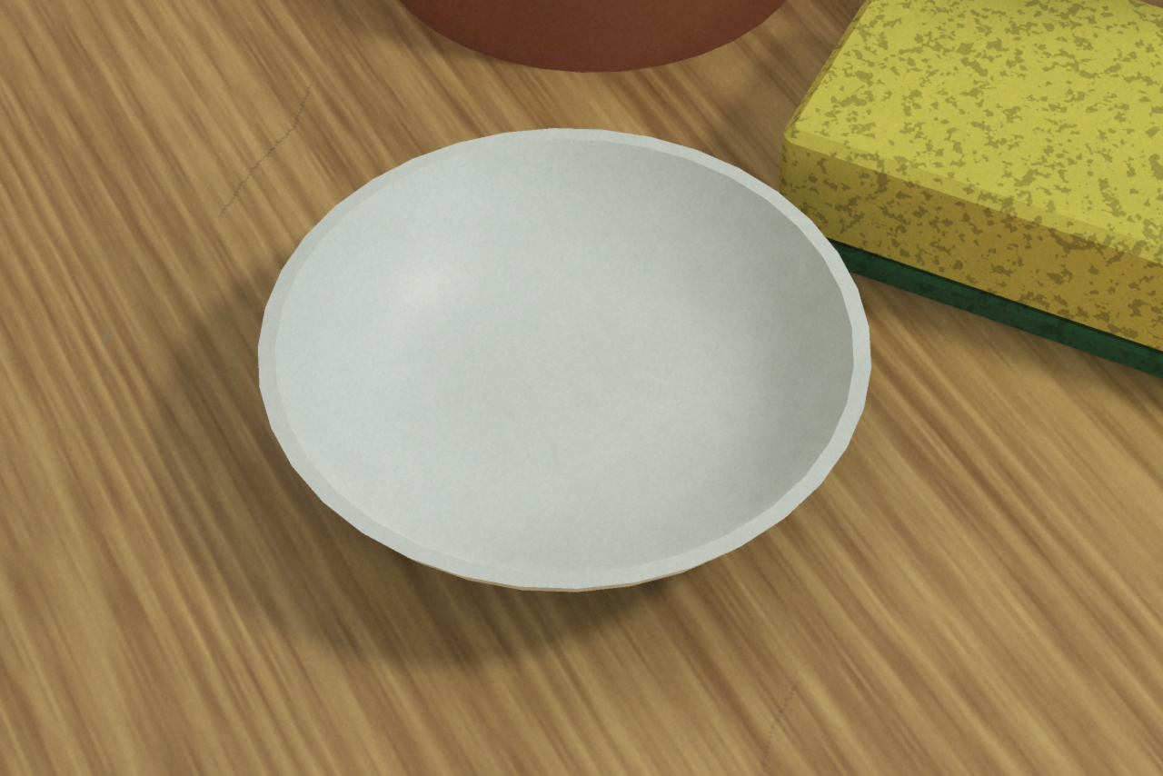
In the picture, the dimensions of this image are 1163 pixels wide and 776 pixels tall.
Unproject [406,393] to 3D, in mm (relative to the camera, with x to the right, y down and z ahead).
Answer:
(-32, 1, 393)

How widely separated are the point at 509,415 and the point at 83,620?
0.273ft

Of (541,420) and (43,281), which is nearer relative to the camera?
(541,420)

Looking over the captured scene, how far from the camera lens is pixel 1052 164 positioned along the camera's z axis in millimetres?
393

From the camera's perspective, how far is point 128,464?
38.8 cm

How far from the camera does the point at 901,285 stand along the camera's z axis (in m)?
0.413

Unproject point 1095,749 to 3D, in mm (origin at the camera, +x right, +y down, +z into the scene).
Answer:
(84, 59, 349)

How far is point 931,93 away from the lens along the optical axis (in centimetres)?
40.6

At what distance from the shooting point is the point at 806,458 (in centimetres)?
36.5

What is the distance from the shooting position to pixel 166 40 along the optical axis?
0.463 meters

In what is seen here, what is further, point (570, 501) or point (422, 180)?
point (422, 180)

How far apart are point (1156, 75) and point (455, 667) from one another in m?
0.175

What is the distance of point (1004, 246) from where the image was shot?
15.51 inches

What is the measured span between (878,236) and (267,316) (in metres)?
0.116

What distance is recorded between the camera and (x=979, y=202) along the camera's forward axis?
1.278 ft

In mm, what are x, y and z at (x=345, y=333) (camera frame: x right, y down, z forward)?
(-43, -10, 392)

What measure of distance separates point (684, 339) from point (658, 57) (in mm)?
81

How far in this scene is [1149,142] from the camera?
397 millimetres

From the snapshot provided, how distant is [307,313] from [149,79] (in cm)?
9.6

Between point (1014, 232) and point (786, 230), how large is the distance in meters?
0.041
